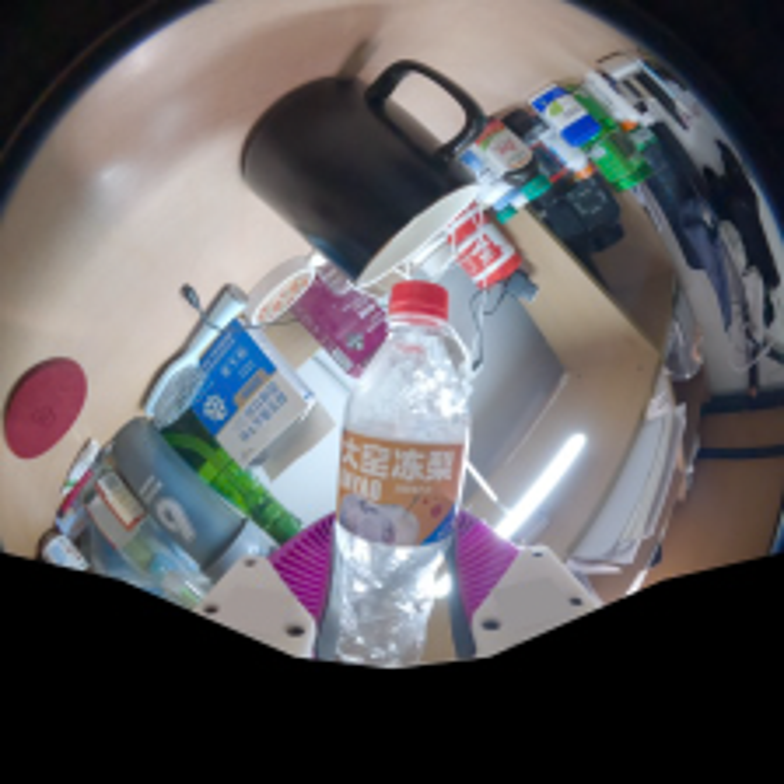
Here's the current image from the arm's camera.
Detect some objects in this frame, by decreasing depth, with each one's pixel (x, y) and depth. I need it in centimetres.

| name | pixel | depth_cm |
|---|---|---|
| red package | [488, 257] | 46.3 |
| green bottle | [187, 435] | 32.3 |
| blue and white box | [250, 397] | 31.7 |
| round tape roll | [292, 274] | 28.8 |

